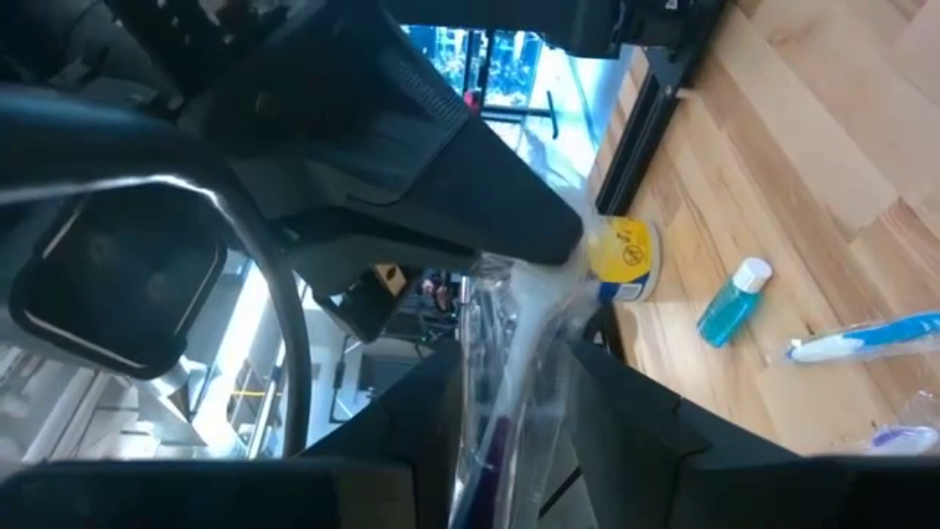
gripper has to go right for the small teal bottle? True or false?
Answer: True
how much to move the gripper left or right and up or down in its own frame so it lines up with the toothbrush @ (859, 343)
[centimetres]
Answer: Right 22.5 cm; down 8.5 cm
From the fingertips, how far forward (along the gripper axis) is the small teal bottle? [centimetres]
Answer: 27.1 cm
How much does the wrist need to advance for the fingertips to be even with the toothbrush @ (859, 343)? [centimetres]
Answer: 15.9 cm
